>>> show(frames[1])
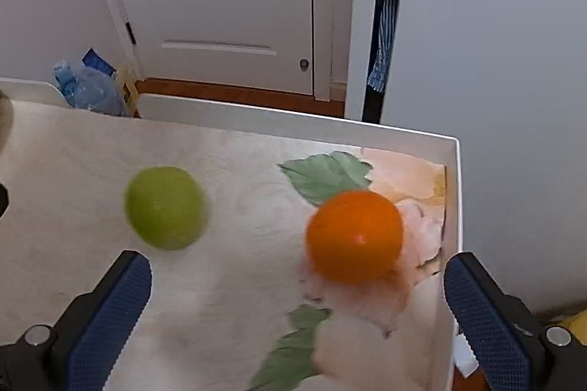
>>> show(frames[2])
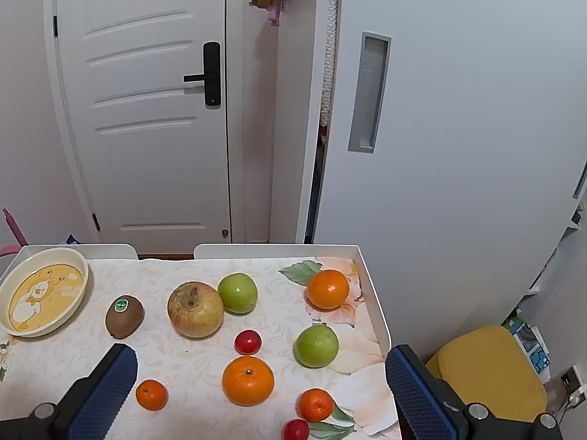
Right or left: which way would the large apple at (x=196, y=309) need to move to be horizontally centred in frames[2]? Right.
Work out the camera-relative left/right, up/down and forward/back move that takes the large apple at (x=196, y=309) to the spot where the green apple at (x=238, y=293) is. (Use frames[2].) Right 0.047 metres, up 0.016 metres, forward 0.041 metres.
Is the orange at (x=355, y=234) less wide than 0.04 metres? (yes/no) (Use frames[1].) No.
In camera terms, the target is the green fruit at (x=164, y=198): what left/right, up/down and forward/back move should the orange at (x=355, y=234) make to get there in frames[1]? Left 0.114 metres, up 0.016 metres, forward 0.020 metres.
